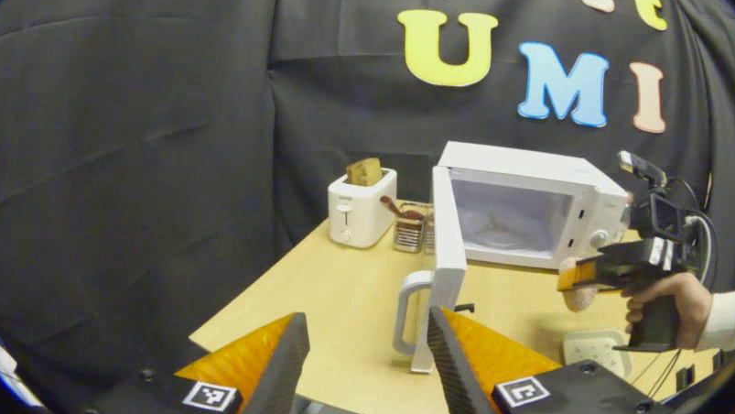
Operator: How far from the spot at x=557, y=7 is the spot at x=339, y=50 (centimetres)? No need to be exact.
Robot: Approximately 88 cm.
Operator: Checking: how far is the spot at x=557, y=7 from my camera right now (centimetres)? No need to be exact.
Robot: Approximately 65 cm.
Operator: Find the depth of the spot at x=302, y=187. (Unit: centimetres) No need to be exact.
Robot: Approximately 118 cm.
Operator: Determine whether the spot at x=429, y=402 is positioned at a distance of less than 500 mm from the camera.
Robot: Yes.
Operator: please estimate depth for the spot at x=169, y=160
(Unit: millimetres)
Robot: Approximately 667 mm.
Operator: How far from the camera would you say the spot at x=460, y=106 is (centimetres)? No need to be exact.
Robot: Approximately 94 cm.
